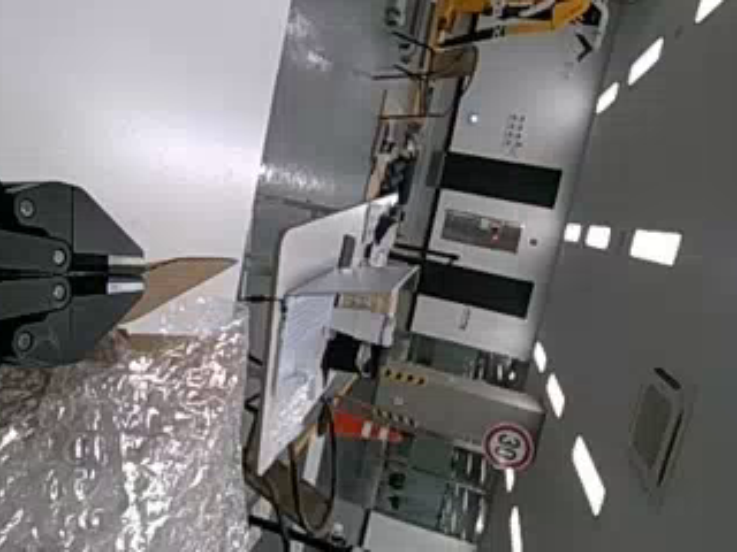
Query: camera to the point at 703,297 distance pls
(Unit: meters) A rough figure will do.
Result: 3.7m
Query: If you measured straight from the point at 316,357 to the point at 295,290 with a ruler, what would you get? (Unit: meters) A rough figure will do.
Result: 0.4m
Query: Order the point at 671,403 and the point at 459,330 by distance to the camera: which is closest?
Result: The point at 671,403
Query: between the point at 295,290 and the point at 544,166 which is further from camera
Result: The point at 544,166
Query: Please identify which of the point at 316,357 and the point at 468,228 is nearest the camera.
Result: The point at 316,357
